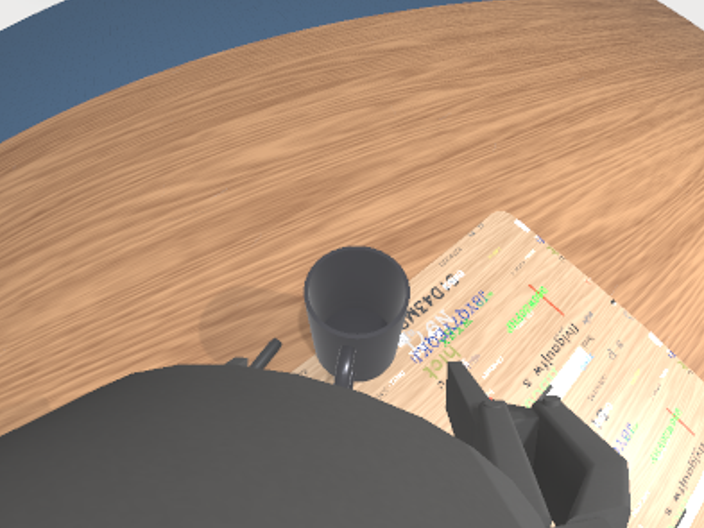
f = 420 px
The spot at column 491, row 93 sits 21.6 in from the camera.
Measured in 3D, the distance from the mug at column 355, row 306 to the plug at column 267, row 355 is 3.3 in.
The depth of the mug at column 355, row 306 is 14.2 in.
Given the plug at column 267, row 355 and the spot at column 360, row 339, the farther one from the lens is the plug at column 267, row 355.
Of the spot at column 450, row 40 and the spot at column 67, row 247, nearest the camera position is the spot at column 67, row 247.
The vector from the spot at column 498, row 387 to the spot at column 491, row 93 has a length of 16.6 in.
